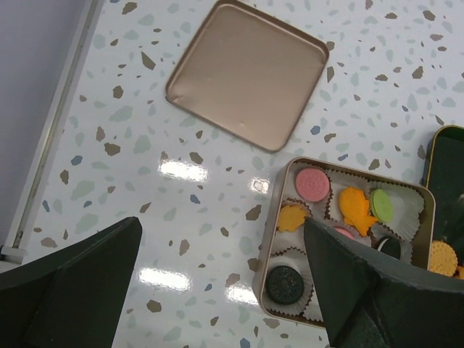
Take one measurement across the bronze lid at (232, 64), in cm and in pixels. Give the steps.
True span ≈ 18.9 cm
Opposite edges: (190, 43), (307, 102)
Apparent span = sqrt((307 - 190)^2 + (102 - 43)^2) = 131 px
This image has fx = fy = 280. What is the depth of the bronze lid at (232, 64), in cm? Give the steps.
Distance = focal length * true span / apparent span = 280 * 18.9 / 131 = 40.4 cm
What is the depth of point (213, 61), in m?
0.405
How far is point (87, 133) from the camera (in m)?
0.380
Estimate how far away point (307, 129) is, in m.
0.398
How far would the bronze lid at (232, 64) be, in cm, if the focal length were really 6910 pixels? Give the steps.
Distance = focal length * true span / apparent span = 6910 * 18.9 / 131 = 996.9 cm
